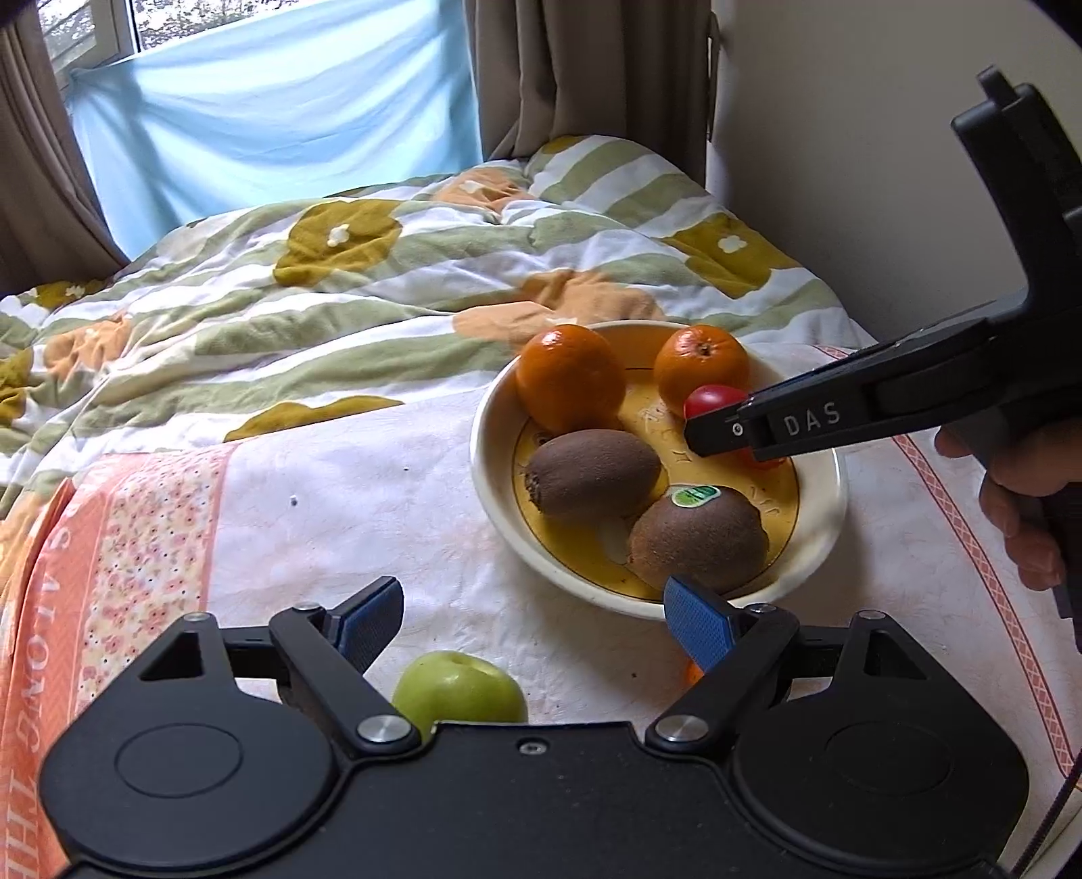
### What is the position of the green apple expressed in the camera frame? Axes: x forward, y right, z up. Answer in centimetres.
(16.3, -3.1, -7.5)

### What is the camera-relative position of the kiwi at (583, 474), in centimetres, with the axes x forward, y right, z up?
(22.9, 2.3, -0.2)

